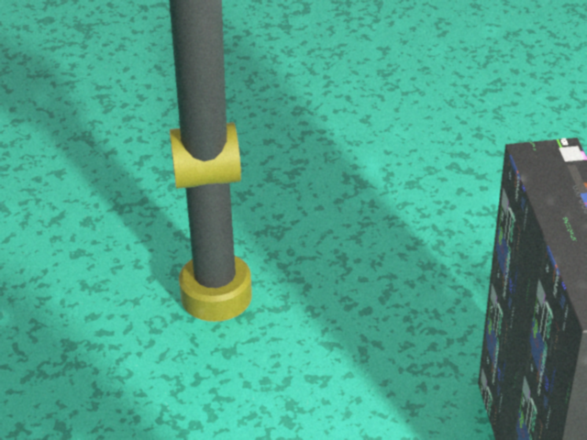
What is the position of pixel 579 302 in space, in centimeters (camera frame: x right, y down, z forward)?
(19.4, 5.6, 87.0)

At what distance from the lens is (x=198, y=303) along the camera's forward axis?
4.070ft

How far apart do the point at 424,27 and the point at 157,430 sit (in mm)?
718

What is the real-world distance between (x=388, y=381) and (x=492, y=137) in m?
0.396

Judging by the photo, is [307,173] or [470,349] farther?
[307,173]

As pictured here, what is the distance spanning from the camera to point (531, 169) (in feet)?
3.213

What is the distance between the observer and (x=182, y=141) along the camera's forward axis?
1129mm

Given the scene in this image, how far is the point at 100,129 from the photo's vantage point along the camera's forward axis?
1496 mm

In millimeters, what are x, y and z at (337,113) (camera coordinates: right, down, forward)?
(51, -126, 1512)

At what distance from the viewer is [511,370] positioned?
1.056 metres

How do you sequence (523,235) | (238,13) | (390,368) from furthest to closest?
(238,13) > (390,368) > (523,235)

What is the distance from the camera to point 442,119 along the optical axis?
149.8 centimetres

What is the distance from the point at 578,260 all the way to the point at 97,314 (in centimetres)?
54.1

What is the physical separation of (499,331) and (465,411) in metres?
0.115

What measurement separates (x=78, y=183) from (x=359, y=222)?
0.317 metres

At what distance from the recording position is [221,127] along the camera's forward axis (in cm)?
111.0

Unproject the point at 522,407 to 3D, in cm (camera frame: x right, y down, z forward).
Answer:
(18.4, 15.1, 103.2)

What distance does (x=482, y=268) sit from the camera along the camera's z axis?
130.8 cm

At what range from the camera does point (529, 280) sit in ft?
3.187

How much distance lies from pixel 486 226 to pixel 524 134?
0.171m

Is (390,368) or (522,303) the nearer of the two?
(522,303)

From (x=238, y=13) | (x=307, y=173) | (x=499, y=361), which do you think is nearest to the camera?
(x=499, y=361)

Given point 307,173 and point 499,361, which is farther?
point 307,173
